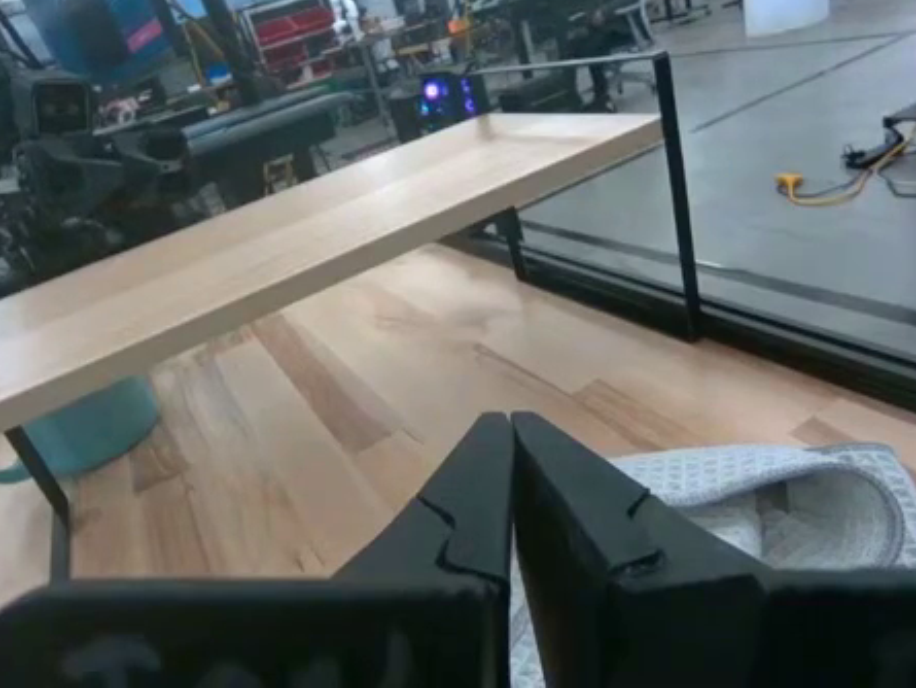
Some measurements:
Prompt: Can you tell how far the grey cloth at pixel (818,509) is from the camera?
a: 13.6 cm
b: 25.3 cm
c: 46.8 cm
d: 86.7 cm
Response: b: 25.3 cm

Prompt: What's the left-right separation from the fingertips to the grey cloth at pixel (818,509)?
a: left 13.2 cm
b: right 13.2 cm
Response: b: right 13.2 cm

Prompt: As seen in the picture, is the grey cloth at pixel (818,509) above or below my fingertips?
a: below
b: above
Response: a: below

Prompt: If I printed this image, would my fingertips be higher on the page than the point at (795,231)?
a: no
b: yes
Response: a: no

